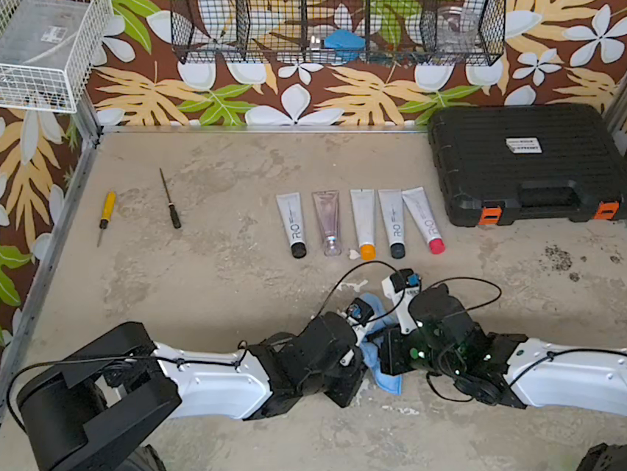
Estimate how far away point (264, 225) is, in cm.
107.5
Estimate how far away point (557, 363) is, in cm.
57.9
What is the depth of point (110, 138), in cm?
124.0
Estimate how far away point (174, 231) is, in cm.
105.9
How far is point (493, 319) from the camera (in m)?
0.95
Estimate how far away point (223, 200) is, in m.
1.12
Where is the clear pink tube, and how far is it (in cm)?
(327, 203), 110.6 cm
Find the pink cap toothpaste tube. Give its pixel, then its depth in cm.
(416, 197), 110.9 cm
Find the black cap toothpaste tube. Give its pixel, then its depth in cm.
(289, 203), 109.1 cm
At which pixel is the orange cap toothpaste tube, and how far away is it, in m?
(363, 200), 1.097 m
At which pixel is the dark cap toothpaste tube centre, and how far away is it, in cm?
(392, 205), 108.0 cm
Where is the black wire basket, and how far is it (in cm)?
(263, 4), 99.9 cm
